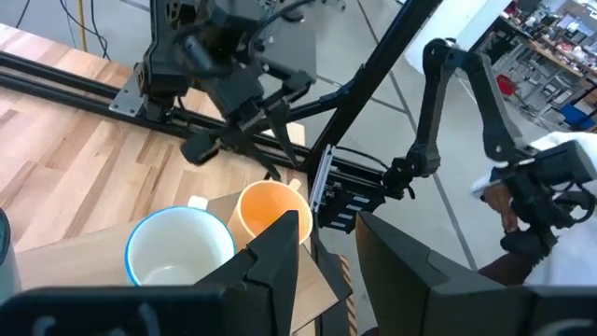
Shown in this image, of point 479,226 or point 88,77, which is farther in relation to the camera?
point 479,226

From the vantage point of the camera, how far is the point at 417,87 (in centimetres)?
422.6

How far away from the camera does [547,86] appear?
4.52 m

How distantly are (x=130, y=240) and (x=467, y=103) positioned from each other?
5439 millimetres

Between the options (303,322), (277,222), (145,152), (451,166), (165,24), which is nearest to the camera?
(277,222)

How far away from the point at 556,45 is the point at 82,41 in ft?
18.70

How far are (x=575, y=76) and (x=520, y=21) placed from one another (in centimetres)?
113.6

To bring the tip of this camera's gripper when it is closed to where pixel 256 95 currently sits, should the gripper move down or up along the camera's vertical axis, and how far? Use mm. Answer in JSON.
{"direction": "up", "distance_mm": 108}

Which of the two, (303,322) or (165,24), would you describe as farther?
(165,24)

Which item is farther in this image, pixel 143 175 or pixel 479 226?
pixel 479 226

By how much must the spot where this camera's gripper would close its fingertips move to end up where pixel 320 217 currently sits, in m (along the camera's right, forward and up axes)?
(0.044, 0.739, -0.111)

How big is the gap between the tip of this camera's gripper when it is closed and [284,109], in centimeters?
28.4

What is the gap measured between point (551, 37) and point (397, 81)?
244.4 centimetres

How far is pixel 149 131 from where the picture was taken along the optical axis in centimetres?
62.8

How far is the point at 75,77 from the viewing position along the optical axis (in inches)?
23.78

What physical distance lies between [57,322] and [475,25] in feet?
15.63

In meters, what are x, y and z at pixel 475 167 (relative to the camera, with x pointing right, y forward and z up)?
(1.932, 3.328, 0.045)

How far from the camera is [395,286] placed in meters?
0.07

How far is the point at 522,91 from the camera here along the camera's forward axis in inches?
184.41

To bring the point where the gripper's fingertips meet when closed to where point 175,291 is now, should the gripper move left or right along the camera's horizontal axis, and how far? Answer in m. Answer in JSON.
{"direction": "left", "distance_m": 0.025}

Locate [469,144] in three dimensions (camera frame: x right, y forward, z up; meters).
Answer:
(2.084, 3.710, 0.338)

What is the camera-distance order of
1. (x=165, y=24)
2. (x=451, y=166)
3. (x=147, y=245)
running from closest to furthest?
(x=147, y=245) → (x=165, y=24) → (x=451, y=166)

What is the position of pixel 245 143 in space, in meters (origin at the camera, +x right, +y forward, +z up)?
(-0.069, 0.377, 0.035)

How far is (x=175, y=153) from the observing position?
620 millimetres

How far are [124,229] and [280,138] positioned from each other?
0.21 metres

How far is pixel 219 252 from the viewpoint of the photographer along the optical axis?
0.28m

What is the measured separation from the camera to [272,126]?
0.38 metres
